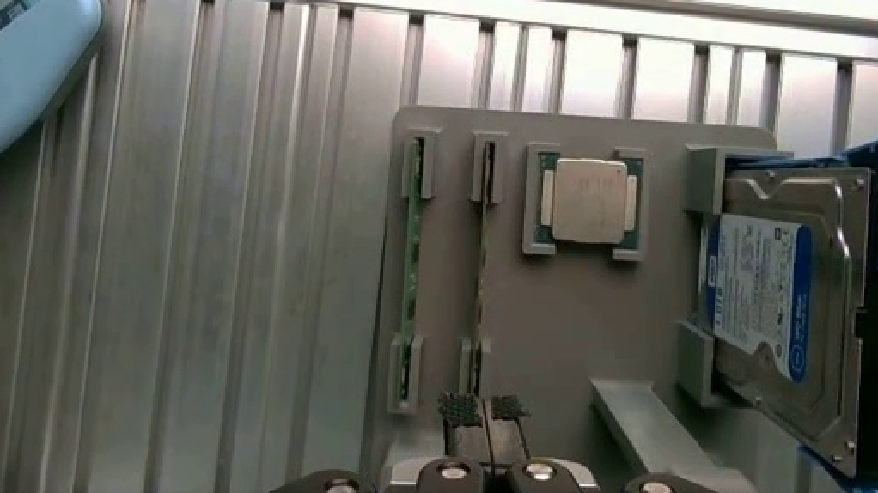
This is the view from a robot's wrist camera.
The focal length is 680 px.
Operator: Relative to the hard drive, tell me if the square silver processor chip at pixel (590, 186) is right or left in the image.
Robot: Left.
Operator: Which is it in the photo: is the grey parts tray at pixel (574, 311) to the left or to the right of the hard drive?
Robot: Left.
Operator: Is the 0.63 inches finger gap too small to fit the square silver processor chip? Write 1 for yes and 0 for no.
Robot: 1
